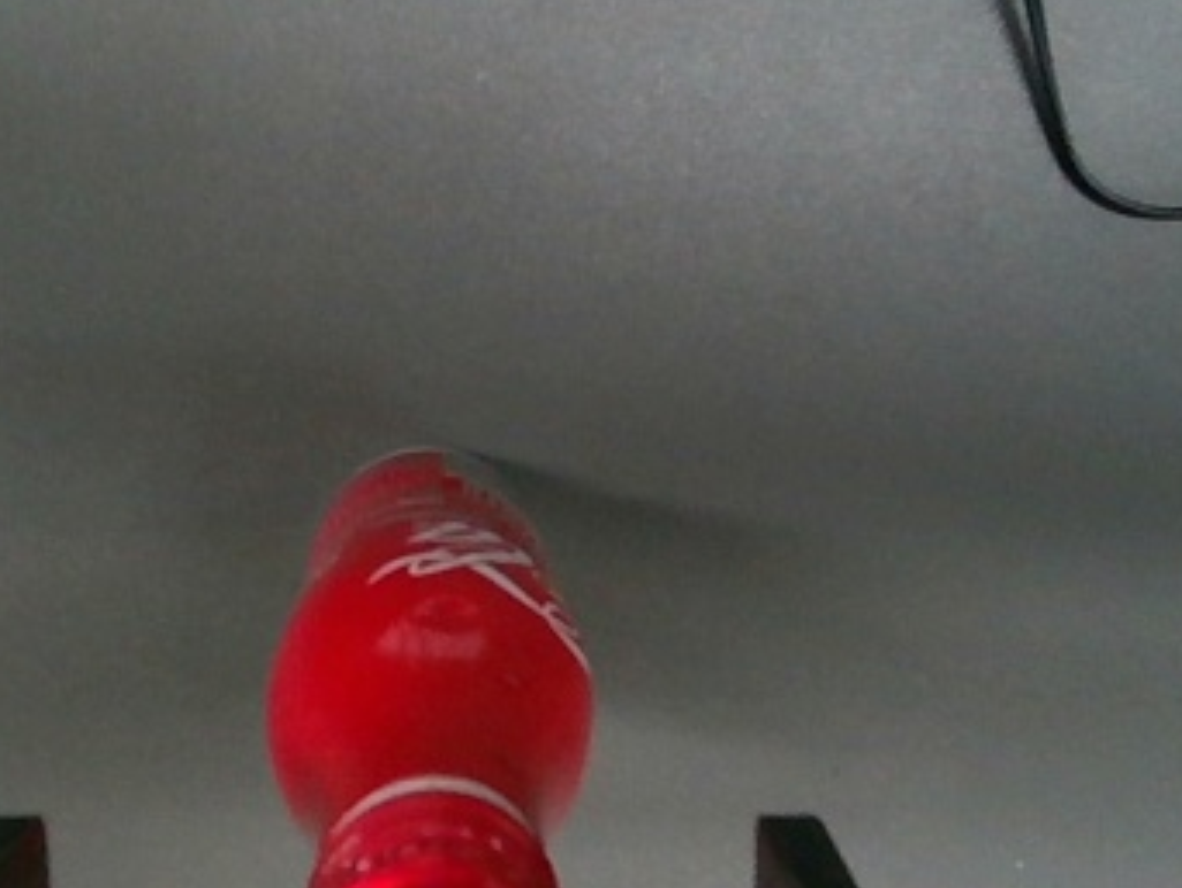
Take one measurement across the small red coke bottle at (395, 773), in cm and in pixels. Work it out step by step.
Actual size ≈ 3.9 cm
Edges: (278, 773), (578, 773)
Size in pixels = 578 − 278 = 300 px
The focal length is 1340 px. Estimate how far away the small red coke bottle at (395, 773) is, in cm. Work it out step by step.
Distance from the camera = focal length × actual size ÷ size in pixels = 1340 × 3.9 ÷ 300 = 17.4 cm
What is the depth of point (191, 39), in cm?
30.0
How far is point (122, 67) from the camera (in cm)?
30.0
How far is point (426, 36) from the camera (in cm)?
30.2
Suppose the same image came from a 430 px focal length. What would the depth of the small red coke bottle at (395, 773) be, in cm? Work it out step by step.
Distance from the camera = focal length × actual size ÷ size in pixels = 430 × 3.9 ÷ 300 = 5.6 cm
